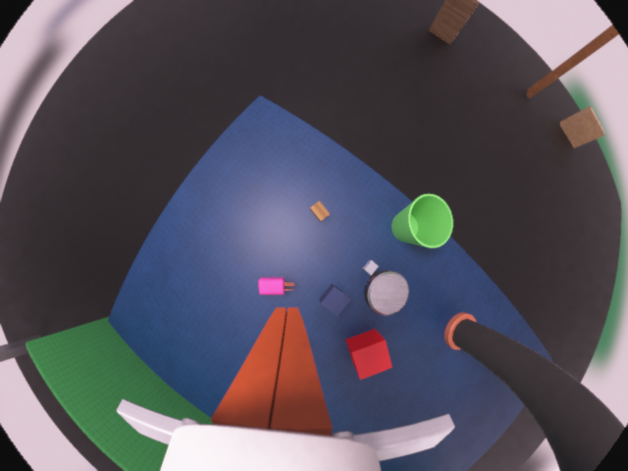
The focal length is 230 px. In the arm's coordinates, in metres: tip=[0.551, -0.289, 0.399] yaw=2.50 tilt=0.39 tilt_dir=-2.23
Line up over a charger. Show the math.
Charger: pixel (274, 286)
Going straight down, the gripper lands at: (300, 266)
Offset right in the picture ≈ -0.046 m
Offset up in the picture ≈ -0.032 m
Picture right, in the arm's axes = (cos(yaw), sin(yaw)) = (cos(2.50), sin(2.50)) = (-0.801, 0.598)
Picture up, in the arm's axes = (-sin(yaw), cos(yaw)) = (-0.598, -0.801)
Move = offset right × picture right + offset up × picture up = -0.046 × (-0.801, 0.598) + (-0.032) × (-0.598, -0.801) = (0.056, -0.002) m
New position = tip + move = (0.551, -0.289) + (0.056, -0.002) = (0.607, -0.291) m
Length of the move = √(0.056² + (-0.002)²) = 0.056 m
Lined up to begin with (within 0.02 m)? 0.056 ≥ 0.02, so no
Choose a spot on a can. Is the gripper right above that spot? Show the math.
Can: pixel (386, 292)
Going straight down, the gripper lands at: (300, 266)
Offset right in the picture ≈ 0.159 m
Offset up in the picture ≈ -0.049 m
Picture right, in the arm's axes = (cos(yaw), sin(yaw)) = (cos(2.50), sin(2.50)) = (-0.801, 0.598)
Picture up, in the arm's axes = (-sin(yaw), cos(yaw)) = (-0.598, -0.801)
Move = offset right × picture right + offset up × picture up = 0.159 × (-0.801, 0.598) + (-0.049) × (-0.598, -0.801) = (-0.098, 0.134) m
New position = tip + move = (0.551, -0.289) + (-0.098, 0.134) = (0.453, -0.155) m
Length of the move = √((-0.098)² + 0.134²) = 0.166 m
Lined up (within 0.02 m)? 0.166 ≥ 0.02, so no
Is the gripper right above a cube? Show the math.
Cube: pixel (334, 299)
Going straight down, the gripper lands at: (300, 266)
Offset right in the picture ≈ 0.060 m
Offset up in the picture ≈ -0.056 m
Picture right, in the arm's axes = (cos(yaw), sin(yaw)) = (cos(2.50), sin(2.50)) = (-0.801, 0.598)
Picture up, in the arm's axes = (-sin(yaw), cos(yaw)) = (-0.598, -0.801)
Move = offset right × picture right + offset up × picture up = 0.060 × (-0.801, 0.598) + (-0.056) × (-0.598, -0.801) = (-0.015, 0.081) m
New position = tip + move = (0.551, -0.289) + (-0.015, 0.081) = (0.536, -0.208) m
Length of the move = √((-0.015)² + 0.081²) = 0.082 m
Lined up (within 0.02 m)? 0.082 ≥ 0.02, so no
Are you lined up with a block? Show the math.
Block: pixel (319, 211)
Going straight down, the gripper lands at: (300, 266)
Offset right in the picture ≈ 0.036 m
Offset up in the picture ≈ 0.104 m
Picture right, in the arm's axes = (cos(yaw), sin(yaw)) = (cos(2.50), sin(2.50)) = (-0.801, 0.598)
Picture up, in the arm's axes = (-sin(yaw), cos(yaw)) = (-0.598, -0.801)
Move = offset right × picture right + offset up × picture up = 0.036 × (-0.801, 0.598) + 0.104 × (-0.598, -0.801) = (-0.091, -0.062) m
New position = tip + move = (0.551, -0.289) + (-0.091, -0.062) = (0.460, -0.351) m
Length of the move = √((-0.091)² + (-0.062)²) = 0.110 m
Lined up (within 0.02 m)? 0.110 ≥ 0.02, so no
